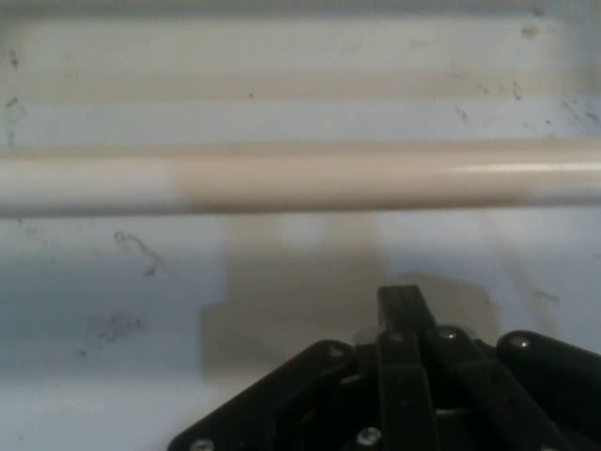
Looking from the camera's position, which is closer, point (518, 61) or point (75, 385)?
point (75, 385)

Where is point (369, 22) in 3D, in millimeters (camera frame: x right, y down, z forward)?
(40, -119, 336)

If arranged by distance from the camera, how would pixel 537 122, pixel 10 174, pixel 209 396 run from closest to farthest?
pixel 10 174 → pixel 209 396 → pixel 537 122

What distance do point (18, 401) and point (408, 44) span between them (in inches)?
10.41

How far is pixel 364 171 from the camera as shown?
0.14 meters

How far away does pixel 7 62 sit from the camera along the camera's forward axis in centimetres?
32.0

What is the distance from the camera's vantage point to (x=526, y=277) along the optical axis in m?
0.26

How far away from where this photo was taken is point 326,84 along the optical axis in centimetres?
31.2

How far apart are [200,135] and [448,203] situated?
18.3 cm

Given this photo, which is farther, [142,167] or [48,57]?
[48,57]

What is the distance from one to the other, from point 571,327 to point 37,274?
23.3cm

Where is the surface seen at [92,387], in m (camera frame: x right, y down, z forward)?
(-0.083, 0.065, 0.229)

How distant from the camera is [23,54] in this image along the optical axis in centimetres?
32.3

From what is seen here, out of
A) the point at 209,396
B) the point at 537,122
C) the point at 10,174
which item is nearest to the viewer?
the point at 10,174

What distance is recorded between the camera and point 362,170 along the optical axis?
0.14m

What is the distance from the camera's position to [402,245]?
0.863 ft

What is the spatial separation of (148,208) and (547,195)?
3.78 inches

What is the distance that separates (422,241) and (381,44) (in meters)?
0.13

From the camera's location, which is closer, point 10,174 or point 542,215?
point 10,174

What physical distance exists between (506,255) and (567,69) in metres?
0.13

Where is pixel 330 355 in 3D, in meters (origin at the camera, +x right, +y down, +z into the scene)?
(0.007, 0.030, 0.131)

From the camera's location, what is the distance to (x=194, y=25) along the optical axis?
0.34 meters

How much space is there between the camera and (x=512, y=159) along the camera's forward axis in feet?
0.45
